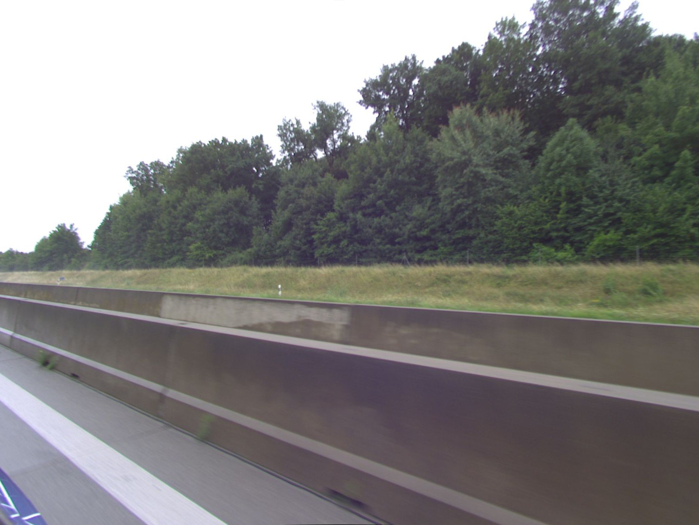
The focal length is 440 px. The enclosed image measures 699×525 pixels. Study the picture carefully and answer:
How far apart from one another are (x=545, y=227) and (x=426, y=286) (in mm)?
11377

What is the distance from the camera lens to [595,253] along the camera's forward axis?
32.4 m

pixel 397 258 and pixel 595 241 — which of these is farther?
pixel 397 258

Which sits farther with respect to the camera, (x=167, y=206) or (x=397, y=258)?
(x=167, y=206)

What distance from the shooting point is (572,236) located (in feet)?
111

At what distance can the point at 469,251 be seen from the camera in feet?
130

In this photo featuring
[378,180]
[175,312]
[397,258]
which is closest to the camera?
[175,312]

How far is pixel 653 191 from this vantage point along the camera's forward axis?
30399mm

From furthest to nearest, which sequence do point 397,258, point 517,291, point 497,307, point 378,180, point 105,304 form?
point 378,180 → point 397,258 → point 517,291 → point 497,307 → point 105,304

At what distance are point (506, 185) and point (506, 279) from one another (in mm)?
15624

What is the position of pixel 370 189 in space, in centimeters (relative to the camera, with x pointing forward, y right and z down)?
(4594, 218, -746)

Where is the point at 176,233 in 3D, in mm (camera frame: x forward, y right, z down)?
(73537, -29450, -4757)

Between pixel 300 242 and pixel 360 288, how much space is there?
72.2 feet

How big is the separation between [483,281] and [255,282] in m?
22.9

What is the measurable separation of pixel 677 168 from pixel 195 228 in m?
60.1

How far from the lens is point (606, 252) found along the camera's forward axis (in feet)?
104

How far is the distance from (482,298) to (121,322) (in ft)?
67.4

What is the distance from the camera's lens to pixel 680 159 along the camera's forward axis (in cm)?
3072

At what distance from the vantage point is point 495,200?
39.1 m

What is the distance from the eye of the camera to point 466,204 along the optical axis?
3944 cm

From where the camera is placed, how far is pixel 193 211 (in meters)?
73.9

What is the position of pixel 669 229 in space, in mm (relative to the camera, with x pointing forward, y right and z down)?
(29832, 21628, -2184)
